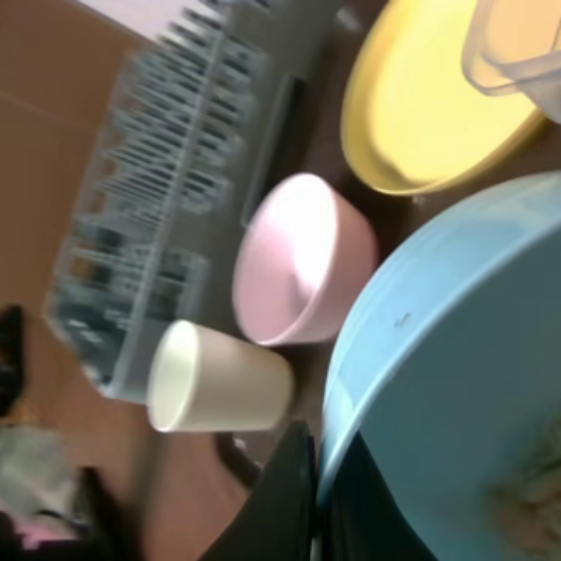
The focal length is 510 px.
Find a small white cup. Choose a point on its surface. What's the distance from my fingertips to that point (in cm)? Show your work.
Where the fingertips would meet: pixel (313, 464), depth ~ 9.5 cm
Small white cup: pixel (220, 379), depth ~ 33.3 cm
Ahead = object depth - fingertip depth = 33.3 - 9.5 = 23.8 cm
Right of the fingertips ~ -6.2 cm
Down from the fingertips ~ 3.2 cm
Straight-line distance = sqrt(ahead**2 + right**2 + down**2) = sqrt(23.8**2 + (-6.2)**2 + 3.2**2) = 24.8 cm
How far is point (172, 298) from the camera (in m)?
0.42
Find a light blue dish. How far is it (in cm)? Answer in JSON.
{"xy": [557, 264], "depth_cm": 12.1}
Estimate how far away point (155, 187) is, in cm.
74.2
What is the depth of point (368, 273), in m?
0.33
